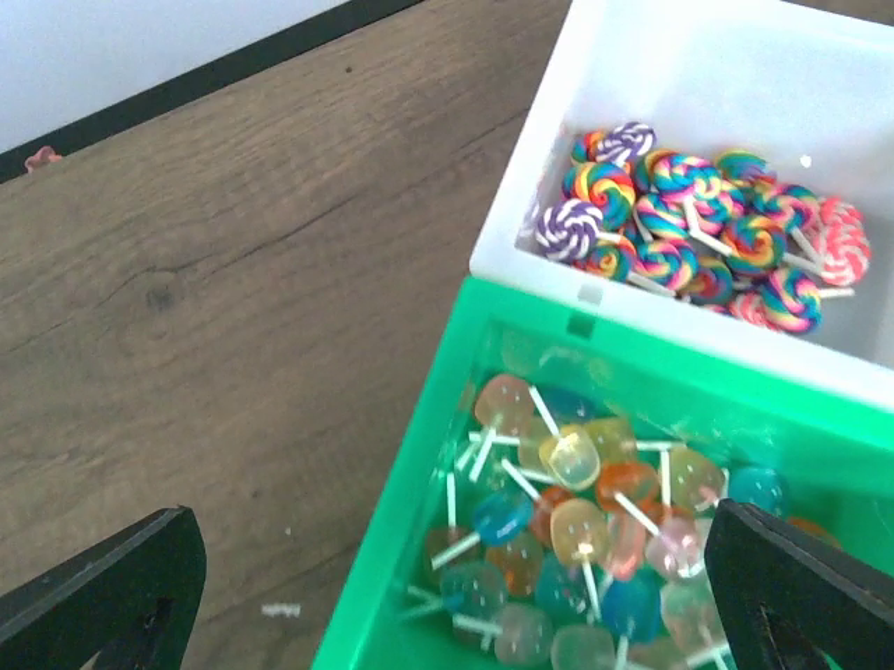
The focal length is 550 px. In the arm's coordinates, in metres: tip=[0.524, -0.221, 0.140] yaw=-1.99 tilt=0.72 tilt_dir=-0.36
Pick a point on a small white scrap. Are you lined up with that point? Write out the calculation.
Small white scrap: pixel (274, 610)
Where the gripper would land if lowered vertically: (474, 518)
Gap right in the picture ≈ -0.079 m
Gap up in the picture ≈ -0.035 m
Picture right, in the arm's axes = (cos(yaw), sin(yaw)) = (cos(-1.99), sin(-1.99)) = (-0.407, -0.913)
Picture up, in the arm's axes = (-sin(yaw), cos(yaw)) = (0.913, -0.407)
Move = gap right · picture right + gap up · picture up = -0.079 · (-0.407, -0.913) + (-0.035) · (0.913, -0.407) = (0.000, 0.086) m
Goal = tip + move = (0.524, -0.221) + (0.000, 0.086) = (0.524, -0.135) m
Distance to move = √(0.000² + 0.086²) = 0.086 m
Lined up (within 0.02 m)? 0.086 ≥ 0.02, so no
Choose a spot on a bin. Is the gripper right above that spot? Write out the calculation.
Bin: pixel (736, 412)
Where the gripper would land if lowered vertically: (474, 518)
Gap right in the picture ≈ 0.076 m
Gap up in the picture ≈ 0.028 m
Picture right, in the arm's axes = (cos(yaw), sin(yaw)) = (cos(-1.99), sin(-1.99)) = (-0.407, -0.913)
Picture up, in the arm's axes = (-sin(yaw), cos(yaw)) = (0.913, -0.407)
Move = gap right · picture right + gap up · picture up = 0.076 · (-0.407, -0.913) + 0.028 · (0.913, -0.407) = (-0.005, -0.081) m
Goal = tip + move = (0.524, -0.221) + (-0.005, -0.081) = (0.519, -0.302) m
Distance to move = √((-0.005)² + (-0.081)²) = 0.081 m
Lined up (within 0.02 m)? 0.081 ≥ 0.02, so no
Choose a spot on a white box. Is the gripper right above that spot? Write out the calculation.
White box: pixel (774, 77)
Where the gripper would land if lowered vertically: (474, 518)
Gap right in the picture ≈ 0.110 m
Gap up in the picture ≈ 0.146 m
Picture right, in the arm's axes = (cos(yaw), sin(yaw)) = (cos(-1.99), sin(-1.99)) = (-0.407, -0.913)
Picture up, in the arm's axes = (-sin(yaw), cos(yaw)) = (0.913, -0.407)
Move = gap right · picture right + gap up · picture up = 0.110 · (-0.407, -0.913) + 0.146 · (0.913, -0.407) = (0.089, -0.160) m
Goal = tip + move = (0.524, -0.221) + (0.089, -0.160) = (0.613, -0.381) m
Distance to move = √(0.089² + (-0.160)²) = 0.183 m
Lined up (within 0.02 m)? 0.183 ≥ 0.02, so no
